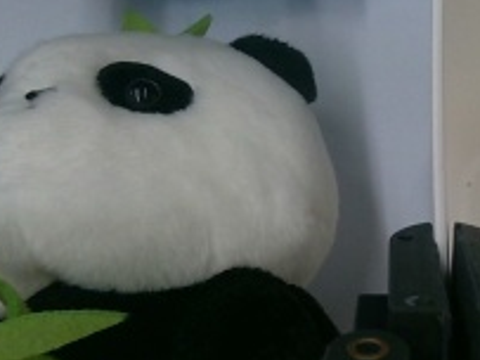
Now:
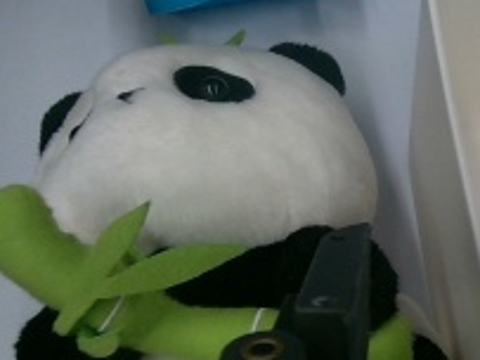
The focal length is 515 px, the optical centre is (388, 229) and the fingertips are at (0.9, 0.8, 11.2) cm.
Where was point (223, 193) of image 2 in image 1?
[129, 227]
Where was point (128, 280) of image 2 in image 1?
out of view
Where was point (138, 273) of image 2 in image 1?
out of view
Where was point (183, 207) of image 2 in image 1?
[79, 241]
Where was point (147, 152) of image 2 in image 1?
[38, 173]
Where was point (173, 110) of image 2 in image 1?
[81, 121]
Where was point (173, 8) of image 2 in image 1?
out of view
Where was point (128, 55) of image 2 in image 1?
[50, 44]
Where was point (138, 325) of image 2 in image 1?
out of view
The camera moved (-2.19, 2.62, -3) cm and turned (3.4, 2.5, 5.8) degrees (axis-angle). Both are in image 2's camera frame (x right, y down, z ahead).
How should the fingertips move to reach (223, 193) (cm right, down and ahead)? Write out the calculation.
Same point in image 1: (129, 227)
Lens distortion: small
Corrected for the turn = (129, 227) rotated by (-3.4, -2.5, -5.8) degrees = (102, 286)
Parallax in x = 102 - 223 = -121 px
Pixels from centre = 102 - 388 = -286 px
Depth = (focal length × move right - pixels from centre × move ahead) / parallax = (515 × (-2.19) - (-286) × (-3)) / (-121) = (-1127.85 - 858) / (-121) = -1985.85 / (-121) = 16.4 cm
Right of the camera = (x - centre x) × depth / focal length = (223 - 388) × 16.4 / 515 = -5.3 cm
Down from the camera = (y - centre y) × depth / focal length = (193 - 229) × 16.4 / 515 = -1.1 cm
From the fingertips = (right, down, depth) - fingertips = (-5.3, -1.1, 16.4) - (0.9, 0.8, 11.2) = (-6.2, -1.9, 5.2) cm
Between the fingers? no
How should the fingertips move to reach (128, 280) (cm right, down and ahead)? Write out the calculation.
Same point in image 1: out of view, so can't triangulate
Depth by eye ≈ 12.6 cm
Right of the camera = (x - centre x) × depth / focal length = (128 - 388) × 12.6 / 515 = -6.4 cm
Down from the camera = (y - centre y) × depth / focal length = (280 - 229) × 12.6 / 515 = 1.2 cm
From the fingertips = (right, down, depth) - fingertips = (-6.4, 1.2, 12.6) - (0.9, 0.8, 11.2) = (-7.3, 0.4, 1.4) cm
Between the fingers? no
